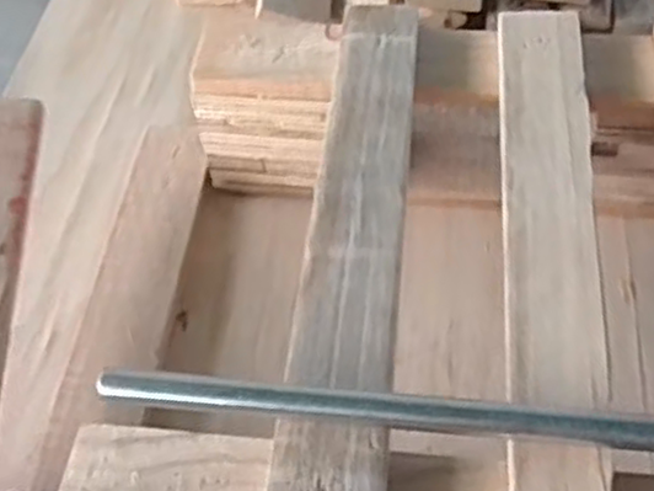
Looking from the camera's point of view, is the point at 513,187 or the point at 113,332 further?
the point at 113,332

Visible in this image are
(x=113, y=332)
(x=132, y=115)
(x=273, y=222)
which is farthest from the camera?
(x=132, y=115)

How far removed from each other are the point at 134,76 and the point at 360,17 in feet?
0.859

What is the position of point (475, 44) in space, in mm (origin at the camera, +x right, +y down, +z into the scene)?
(98, -133, 557)

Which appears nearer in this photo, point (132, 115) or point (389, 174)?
point (389, 174)

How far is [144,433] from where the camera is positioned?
0.427 m

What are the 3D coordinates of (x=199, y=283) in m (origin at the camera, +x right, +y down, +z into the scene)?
(-0.090, 0.026, 0.607)

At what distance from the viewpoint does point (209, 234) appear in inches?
24.75

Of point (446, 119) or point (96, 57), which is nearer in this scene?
point (446, 119)

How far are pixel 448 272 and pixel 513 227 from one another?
0.470 feet

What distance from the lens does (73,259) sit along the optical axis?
63.2 centimetres

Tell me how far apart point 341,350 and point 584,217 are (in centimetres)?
14.8

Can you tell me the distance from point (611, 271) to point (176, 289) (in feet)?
0.985

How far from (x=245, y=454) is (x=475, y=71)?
0.279 meters

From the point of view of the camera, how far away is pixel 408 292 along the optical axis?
1.947 feet

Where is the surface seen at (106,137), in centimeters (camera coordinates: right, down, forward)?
(-18.2, -8.9, 69.9)

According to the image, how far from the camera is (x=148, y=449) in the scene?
1.382 ft

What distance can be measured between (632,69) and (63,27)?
19.80 inches

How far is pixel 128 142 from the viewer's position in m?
0.694

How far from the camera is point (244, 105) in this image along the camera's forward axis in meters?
0.575

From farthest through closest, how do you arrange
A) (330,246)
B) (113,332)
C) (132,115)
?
(132,115), (113,332), (330,246)

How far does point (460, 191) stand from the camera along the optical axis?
62.6 centimetres

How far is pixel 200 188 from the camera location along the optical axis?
641mm
